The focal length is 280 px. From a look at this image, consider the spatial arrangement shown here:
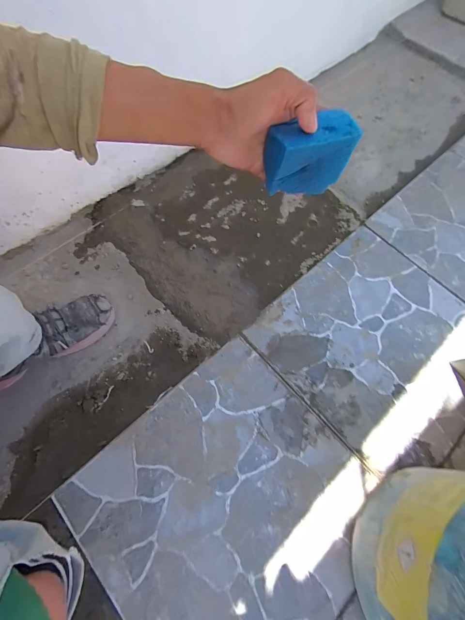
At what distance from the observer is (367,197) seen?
2.479ft

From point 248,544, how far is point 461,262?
710 millimetres

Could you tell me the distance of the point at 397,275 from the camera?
0.626m

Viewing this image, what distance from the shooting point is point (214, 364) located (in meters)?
0.537

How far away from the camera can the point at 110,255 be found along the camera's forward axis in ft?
2.093

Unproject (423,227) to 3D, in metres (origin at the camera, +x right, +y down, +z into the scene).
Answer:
(0.457, -0.196, 0.681)

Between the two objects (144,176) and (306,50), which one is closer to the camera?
(144,176)

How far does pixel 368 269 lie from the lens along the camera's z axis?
0.630 meters

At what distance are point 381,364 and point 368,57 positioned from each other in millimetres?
1108

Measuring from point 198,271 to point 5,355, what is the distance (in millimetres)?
360

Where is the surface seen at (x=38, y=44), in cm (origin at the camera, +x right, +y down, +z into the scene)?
(-16.2, -22.2, 23.9)

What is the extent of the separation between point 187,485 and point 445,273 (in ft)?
2.222

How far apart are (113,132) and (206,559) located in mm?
577

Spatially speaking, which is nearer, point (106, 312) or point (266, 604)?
point (266, 604)

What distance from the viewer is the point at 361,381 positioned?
0.537 metres

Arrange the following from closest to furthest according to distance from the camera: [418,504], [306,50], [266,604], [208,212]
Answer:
[418,504] < [266,604] < [208,212] < [306,50]

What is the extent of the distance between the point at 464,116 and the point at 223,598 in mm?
1323

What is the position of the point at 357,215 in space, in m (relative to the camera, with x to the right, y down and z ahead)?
(0.306, -0.230, 0.696)

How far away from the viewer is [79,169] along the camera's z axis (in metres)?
0.610

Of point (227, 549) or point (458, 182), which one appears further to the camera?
point (458, 182)

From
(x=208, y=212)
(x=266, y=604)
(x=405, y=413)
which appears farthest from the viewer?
(x=208, y=212)

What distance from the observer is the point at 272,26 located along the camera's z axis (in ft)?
2.563

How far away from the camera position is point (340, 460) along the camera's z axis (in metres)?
0.483
